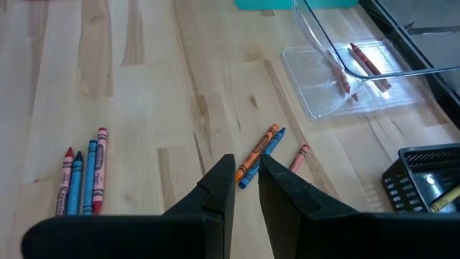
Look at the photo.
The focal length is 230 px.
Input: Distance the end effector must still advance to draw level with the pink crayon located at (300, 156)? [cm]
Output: 14.5
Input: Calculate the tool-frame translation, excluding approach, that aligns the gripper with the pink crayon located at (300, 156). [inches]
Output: right: 2.9, then down: 2.7
